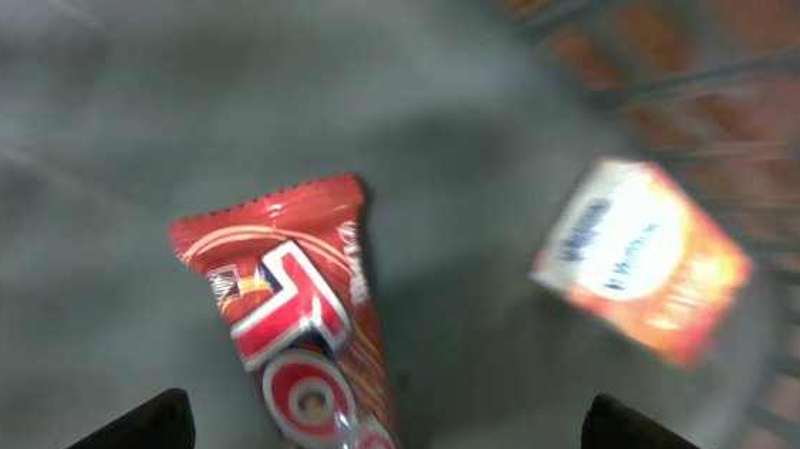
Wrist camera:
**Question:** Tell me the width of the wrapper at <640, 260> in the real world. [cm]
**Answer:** 5.2cm

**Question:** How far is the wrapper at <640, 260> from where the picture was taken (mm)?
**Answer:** 160mm

